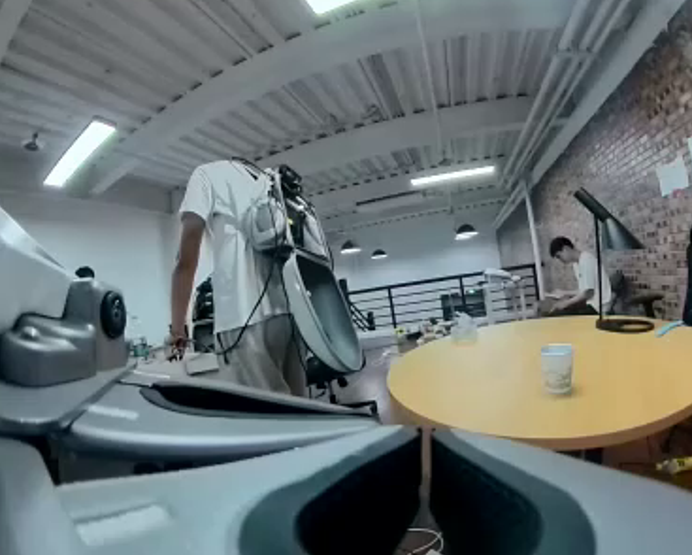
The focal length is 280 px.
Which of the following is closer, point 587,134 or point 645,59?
point 645,59

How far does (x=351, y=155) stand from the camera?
11.624 feet

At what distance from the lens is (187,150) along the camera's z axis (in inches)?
140.00

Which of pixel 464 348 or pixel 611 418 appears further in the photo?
pixel 464 348

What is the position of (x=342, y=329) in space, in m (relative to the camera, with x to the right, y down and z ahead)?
(-0.019, 0.215, 1.186)

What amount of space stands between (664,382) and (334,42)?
2.613 m

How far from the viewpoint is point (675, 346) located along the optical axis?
413 millimetres

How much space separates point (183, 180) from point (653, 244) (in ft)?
19.417

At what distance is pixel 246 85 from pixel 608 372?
2.898 metres

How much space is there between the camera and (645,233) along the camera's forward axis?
149.9 cm

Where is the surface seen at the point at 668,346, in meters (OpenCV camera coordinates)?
(0.836, 0.184, 0.432)

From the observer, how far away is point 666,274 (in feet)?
4.187

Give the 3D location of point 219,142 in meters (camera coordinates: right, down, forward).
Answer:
(-1.679, -1.703, 3.524)

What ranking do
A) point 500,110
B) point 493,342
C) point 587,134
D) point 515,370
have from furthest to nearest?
point 500,110, point 587,134, point 493,342, point 515,370

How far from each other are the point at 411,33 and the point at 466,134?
1783 millimetres

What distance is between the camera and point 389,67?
2.423 m

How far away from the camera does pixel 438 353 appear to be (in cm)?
95.3

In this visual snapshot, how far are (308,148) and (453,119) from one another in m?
1.915

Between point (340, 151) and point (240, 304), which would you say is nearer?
point (240, 304)

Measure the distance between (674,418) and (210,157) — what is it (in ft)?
15.619

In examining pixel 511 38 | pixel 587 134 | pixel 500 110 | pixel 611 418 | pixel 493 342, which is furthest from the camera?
pixel 500 110

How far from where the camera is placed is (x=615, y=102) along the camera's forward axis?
154.9 cm

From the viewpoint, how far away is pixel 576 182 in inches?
106.78
